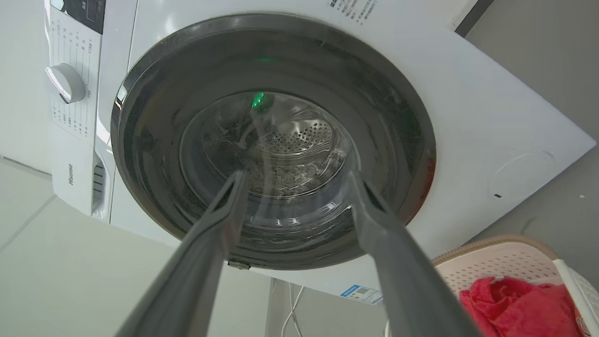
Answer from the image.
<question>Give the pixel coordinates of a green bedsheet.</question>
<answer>Not found</answer>
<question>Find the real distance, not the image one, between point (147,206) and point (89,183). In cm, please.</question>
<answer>Approx. 15.6 centimetres</answer>
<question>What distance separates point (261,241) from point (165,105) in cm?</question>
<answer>Approx. 32.7 centimetres</answer>
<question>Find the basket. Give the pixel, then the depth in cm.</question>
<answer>(501,261), 41.6 centimetres</answer>
